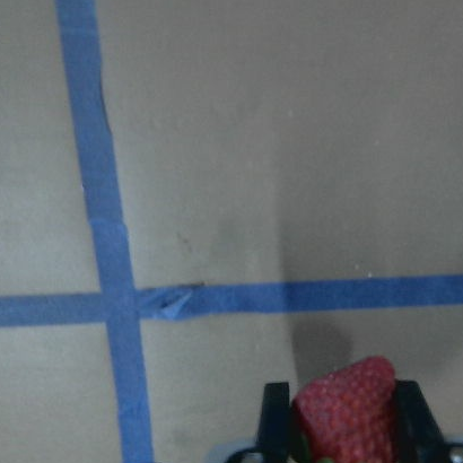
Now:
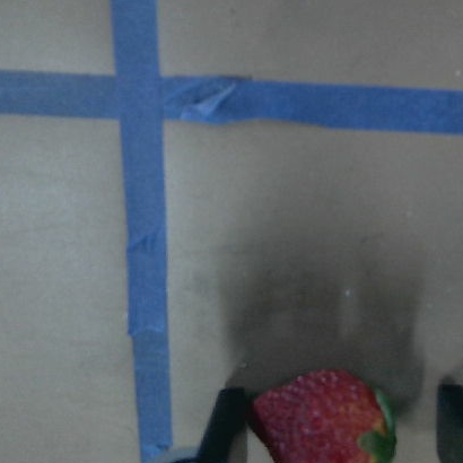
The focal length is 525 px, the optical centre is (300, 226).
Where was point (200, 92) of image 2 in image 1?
[166, 298]
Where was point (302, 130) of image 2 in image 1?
[246, 317]
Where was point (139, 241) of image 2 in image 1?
[127, 410]
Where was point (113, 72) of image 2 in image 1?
[99, 290]
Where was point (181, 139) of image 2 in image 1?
[154, 332]
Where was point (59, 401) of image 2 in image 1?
out of view
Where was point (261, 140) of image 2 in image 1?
[215, 327]
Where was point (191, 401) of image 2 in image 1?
out of view
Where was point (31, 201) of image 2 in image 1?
[40, 388]
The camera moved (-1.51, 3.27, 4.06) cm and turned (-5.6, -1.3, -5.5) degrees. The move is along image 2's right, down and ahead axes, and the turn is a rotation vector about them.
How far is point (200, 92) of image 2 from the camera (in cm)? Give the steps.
Match in image 1: (166, 298)
Lens distortion: small
Without the rotation = (166, 298) rotated by (5.6, 1.3, 5.5) degrees = (176, 234)
Parallax in y = 234 − 92 = 142 px
Pixels from centre = 234 − 226 = 8 px
Depth = (focal length × move down − pixels from centre × move ahead) ÷ parallax = (525 × 3.27 − 8 × 4.06) ÷ 142 = (1716.75 − 32.48) ÷ 142 = 1684.27 ÷ 142 = 11.9 cm
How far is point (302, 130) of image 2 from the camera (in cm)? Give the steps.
Match in image 1: (246, 317)
Lens distortion: small
Without the rotation = (246, 317) rotated by (5.6, 1.3, 5.5) degrees = (253, 260)
Parallax in y = 260 − 130 = 130 px
Pixels from centre = 260 − 226 = 34 px
Depth = (focal length × move down − pixels from centre × move ahead) ÷ parallax = (525 × 3.27 − 34 × 4.06) ÷ 130 = (1716.75 − 138.04) ÷ 130 = 1578.71 ÷ 130 = 12.1 cm
